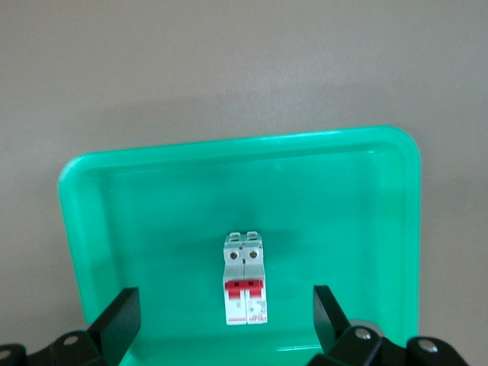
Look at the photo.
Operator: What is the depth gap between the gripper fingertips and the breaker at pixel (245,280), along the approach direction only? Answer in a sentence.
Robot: The along-axis distance from the fingertips to the breaker at pixel (245,280) works out to 0.080 m.
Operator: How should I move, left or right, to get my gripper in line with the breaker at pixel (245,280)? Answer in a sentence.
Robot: With the gripper as reference, the breaker at pixel (245,280) sits to the right.
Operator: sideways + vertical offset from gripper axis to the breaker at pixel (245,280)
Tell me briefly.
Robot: Move 0.011 m to the right and 0.030 m down.
